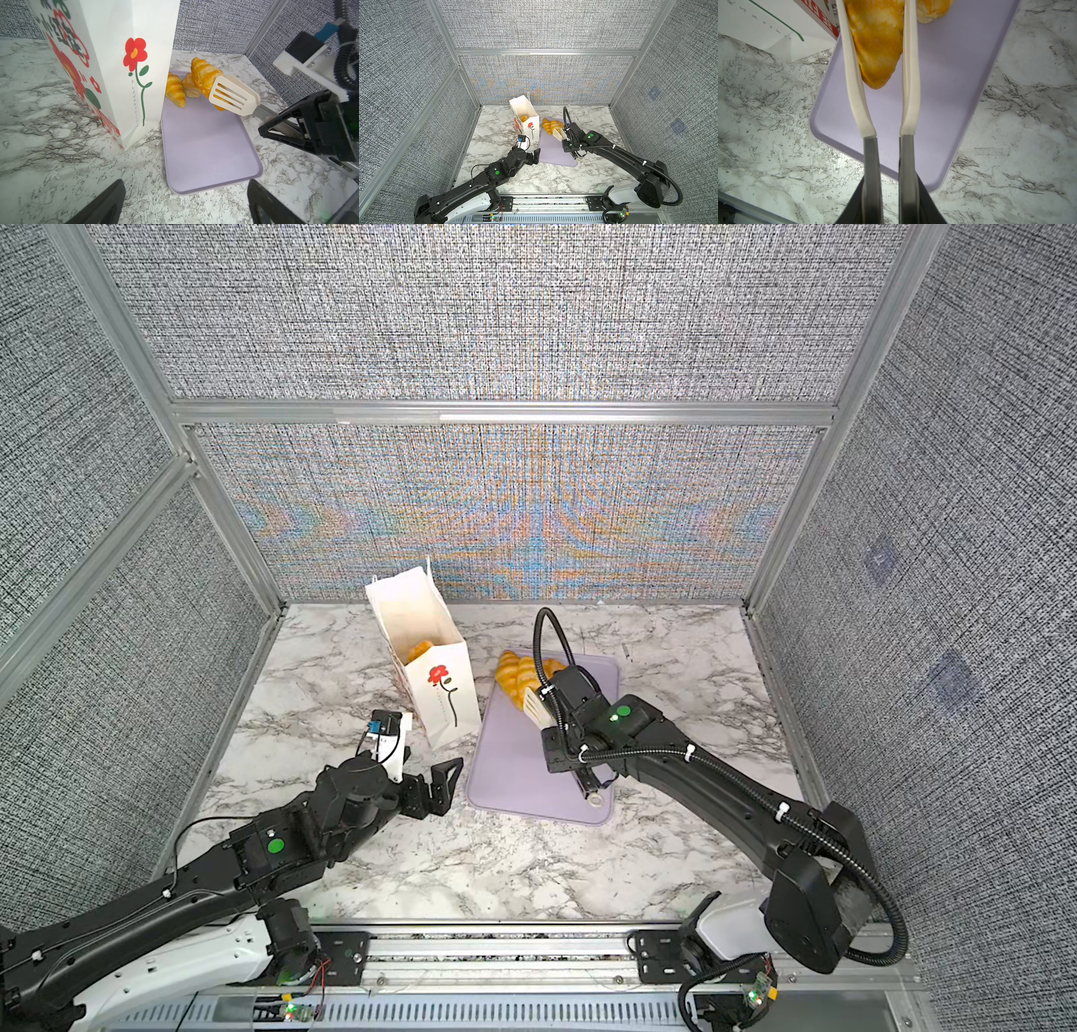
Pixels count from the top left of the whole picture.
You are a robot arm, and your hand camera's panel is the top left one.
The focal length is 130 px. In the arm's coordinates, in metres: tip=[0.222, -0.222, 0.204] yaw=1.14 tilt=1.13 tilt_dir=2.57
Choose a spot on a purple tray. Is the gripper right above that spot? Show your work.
Purple tray: at (204, 145)
Where the gripper would land: (155, 205)
Error right in the image ≈ 0.113 m
Error up in the image ≈ 0.129 m
Image right, in the arm's axes = (cos(yaw), sin(yaw)) = (cos(1.14), sin(1.14)) = (0.418, 0.909)
Image up, in the arm's axes = (-sin(yaw), cos(yaw)) = (-0.909, 0.418)
Move = error right * image right + error up * image up = 0.113 * (0.418, 0.909) + 0.129 * (-0.909, 0.418) = (-0.070, 0.157) m
New position = tip + move = (0.222, -0.222) + (-0.070, 0.157) = (0.152, -0.065) m
Length of the move = sqrt((-0.070)^2 + 0.157^2) = 0.172 m
Lined up (within 0.02 m)? 0.172 >= 0.02, so no
